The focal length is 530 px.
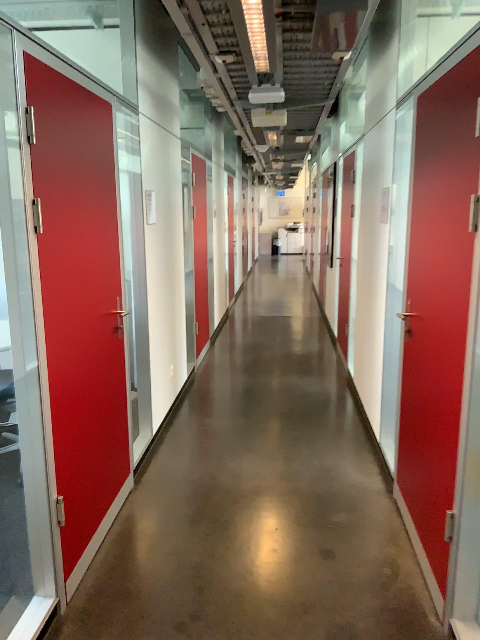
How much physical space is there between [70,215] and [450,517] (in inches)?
73.3

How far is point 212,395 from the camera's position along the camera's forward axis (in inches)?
180

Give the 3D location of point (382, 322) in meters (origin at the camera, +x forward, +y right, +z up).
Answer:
(3.34, 0.90, -0.06)

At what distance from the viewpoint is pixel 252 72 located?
2537 mm

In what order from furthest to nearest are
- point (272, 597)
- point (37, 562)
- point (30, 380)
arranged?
point (272, 597) → point (37, 562) → point (30, 380)

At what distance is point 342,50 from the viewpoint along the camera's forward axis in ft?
7.28

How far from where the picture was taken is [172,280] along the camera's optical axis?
4.23 m

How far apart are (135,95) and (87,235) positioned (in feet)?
4.09

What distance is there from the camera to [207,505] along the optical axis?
2.91m

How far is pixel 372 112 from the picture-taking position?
12.1ft

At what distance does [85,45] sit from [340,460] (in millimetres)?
3602

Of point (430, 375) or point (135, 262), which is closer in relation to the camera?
point (430, 375)

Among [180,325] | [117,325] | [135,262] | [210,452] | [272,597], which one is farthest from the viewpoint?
[180,325]

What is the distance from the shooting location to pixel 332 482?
313 centimetres

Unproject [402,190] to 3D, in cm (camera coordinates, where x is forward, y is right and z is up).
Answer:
(276, 85, 64)

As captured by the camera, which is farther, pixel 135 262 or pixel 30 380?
pixel 135 262

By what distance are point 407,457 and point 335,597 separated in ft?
2.53

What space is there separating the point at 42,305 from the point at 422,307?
1632 millimetres

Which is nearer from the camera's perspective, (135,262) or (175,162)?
(135,262)

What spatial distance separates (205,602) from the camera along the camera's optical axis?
217cm

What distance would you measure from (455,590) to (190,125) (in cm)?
408

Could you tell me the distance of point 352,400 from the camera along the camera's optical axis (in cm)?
447

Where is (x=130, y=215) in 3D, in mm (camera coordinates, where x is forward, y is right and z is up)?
(3066, -628, 565)
